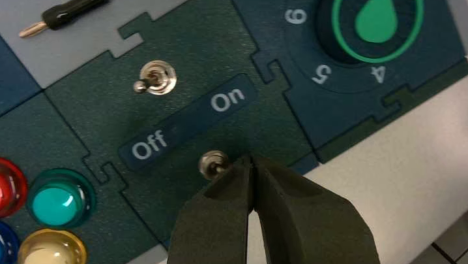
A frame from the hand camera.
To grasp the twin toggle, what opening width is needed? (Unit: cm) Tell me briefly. The width across the twin toggle works out to 1.7 centimetres.
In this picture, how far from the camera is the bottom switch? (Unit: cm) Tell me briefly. Looking through the camera, the bottom switch is about 14.5 centimetres away.
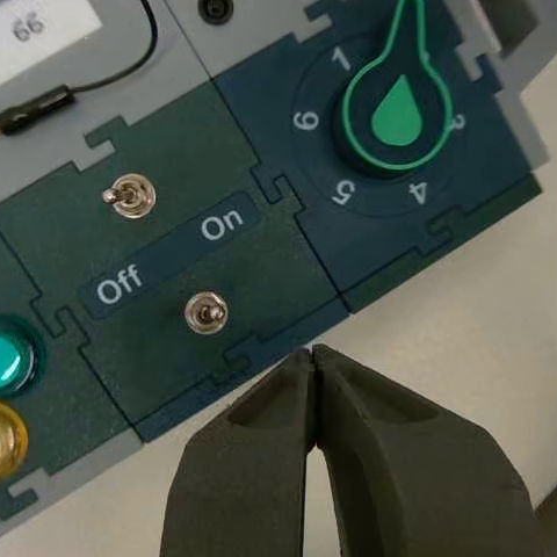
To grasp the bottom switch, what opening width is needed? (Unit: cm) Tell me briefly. The width across the bottom switch works out to 1.6 centimetres.
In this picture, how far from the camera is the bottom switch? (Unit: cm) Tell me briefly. Looking through the camera, the bottom switch is about 19.5 centimetres away.
